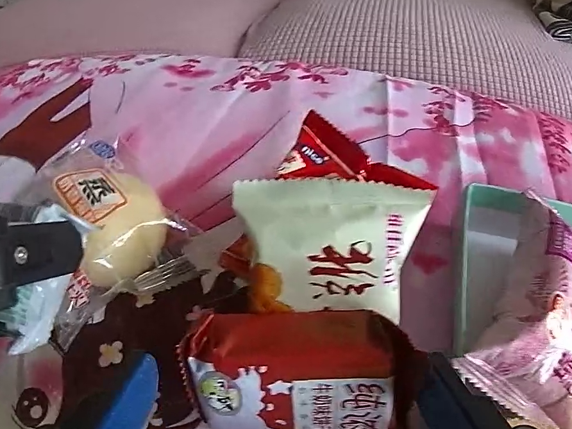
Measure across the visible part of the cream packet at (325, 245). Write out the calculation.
Physical span: about 5.2 cm
Endpoints: (248, 237), (409, 255)
Apparent span = sqrt((409 - 248)^2 + (255 - 237)^2) = 162 px
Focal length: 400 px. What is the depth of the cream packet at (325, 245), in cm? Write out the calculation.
Depth = focal length * physical span / apparent span = 400 * 5.2 / 162 = 12.8 cm
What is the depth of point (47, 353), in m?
0.157
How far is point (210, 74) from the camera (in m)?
0.296
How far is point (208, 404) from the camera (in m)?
0.121
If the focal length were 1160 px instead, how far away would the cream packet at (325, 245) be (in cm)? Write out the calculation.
Depth = focal length * physical span / apparent span = 1160 * 5.2 / 162 = 37.2 cm
